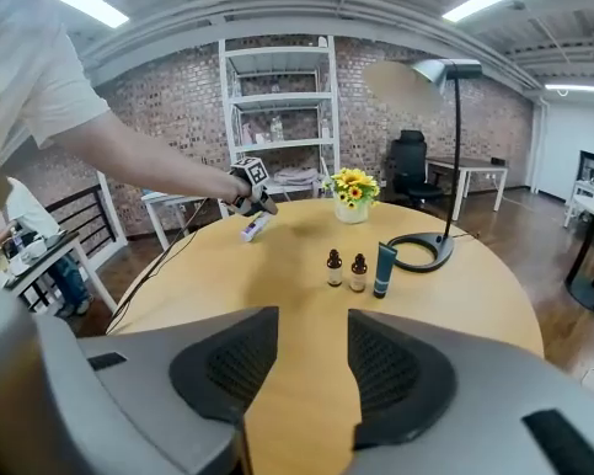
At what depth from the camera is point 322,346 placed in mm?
269

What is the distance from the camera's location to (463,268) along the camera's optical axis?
338 mm

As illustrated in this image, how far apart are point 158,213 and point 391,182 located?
3.465 m

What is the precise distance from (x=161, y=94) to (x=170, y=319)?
8.990 feet

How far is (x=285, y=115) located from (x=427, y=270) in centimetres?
225.4

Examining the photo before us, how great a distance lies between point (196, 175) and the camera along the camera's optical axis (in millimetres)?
394

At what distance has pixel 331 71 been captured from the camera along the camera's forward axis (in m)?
1.250

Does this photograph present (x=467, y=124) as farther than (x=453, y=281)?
Yes

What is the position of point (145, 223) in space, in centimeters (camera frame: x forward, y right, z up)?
(243.1, -229.1, 15.7)

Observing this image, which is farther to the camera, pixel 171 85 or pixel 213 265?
pixel 171 85

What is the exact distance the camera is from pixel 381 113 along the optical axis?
1.969m

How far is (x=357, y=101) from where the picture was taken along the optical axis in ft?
6.212

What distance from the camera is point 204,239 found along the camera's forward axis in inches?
25.03

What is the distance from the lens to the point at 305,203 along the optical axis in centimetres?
83.8

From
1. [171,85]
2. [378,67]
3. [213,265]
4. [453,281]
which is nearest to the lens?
[378,67]

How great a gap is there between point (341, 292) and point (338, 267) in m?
0.053

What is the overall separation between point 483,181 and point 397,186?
2.561 metres

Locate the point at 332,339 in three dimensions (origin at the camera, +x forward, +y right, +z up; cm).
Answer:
(27.7, 5.4, -16.3)

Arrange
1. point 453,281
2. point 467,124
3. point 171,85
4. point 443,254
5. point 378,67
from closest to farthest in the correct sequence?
1. point 378,67
2. point 453,281
3. point 443,254
4. point 171,85
5. point 467,124

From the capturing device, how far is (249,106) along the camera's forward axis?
1668 millimetres

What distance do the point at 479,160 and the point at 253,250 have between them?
351.5 cm

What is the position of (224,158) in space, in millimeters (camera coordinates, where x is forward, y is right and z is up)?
(2134, -923, 967)

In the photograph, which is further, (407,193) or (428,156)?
(428,156)
